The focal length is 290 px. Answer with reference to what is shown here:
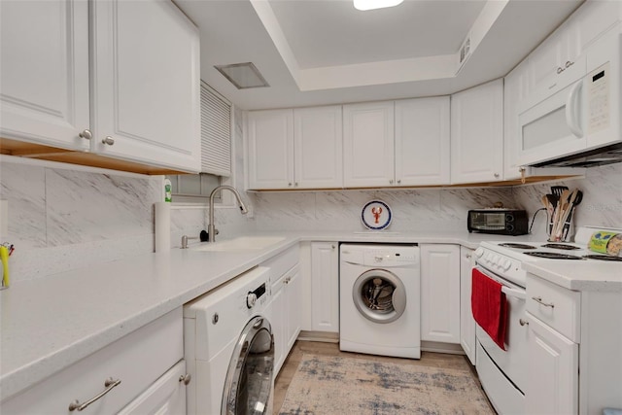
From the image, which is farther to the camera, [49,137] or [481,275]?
[481,275]

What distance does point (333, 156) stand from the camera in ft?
9.05

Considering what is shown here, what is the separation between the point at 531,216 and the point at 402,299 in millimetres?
1307

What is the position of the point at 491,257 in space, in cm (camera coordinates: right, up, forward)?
(103, -28, 165)

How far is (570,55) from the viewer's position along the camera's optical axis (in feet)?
4.85

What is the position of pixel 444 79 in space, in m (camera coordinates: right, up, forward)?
(1.03, 0.99, 2.22)

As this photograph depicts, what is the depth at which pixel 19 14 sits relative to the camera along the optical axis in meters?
0.73

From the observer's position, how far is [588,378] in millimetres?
897

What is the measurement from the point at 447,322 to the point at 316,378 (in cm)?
111

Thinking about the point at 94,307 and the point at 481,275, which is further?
the point at 481,275

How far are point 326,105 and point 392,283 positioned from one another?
5.62 ft

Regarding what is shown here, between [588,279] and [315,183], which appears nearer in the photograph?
[588,279]

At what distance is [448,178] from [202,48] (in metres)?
2.16

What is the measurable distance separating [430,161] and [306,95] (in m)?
1.24

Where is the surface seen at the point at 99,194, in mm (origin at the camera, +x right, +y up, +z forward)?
(-953, 57, 1306)

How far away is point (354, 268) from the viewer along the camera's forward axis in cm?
235

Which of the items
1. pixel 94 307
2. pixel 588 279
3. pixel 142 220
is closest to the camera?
pixel 94 307

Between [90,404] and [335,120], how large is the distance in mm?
2581

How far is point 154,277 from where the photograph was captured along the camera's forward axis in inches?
41.0

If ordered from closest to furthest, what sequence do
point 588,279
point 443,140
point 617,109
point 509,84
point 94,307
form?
point 94,307, point 588,279, point 617,109, point 509,84, point 443,140

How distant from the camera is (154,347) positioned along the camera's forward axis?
76cm

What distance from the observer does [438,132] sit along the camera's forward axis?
8.44 ft

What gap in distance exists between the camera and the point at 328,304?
2.46 metres
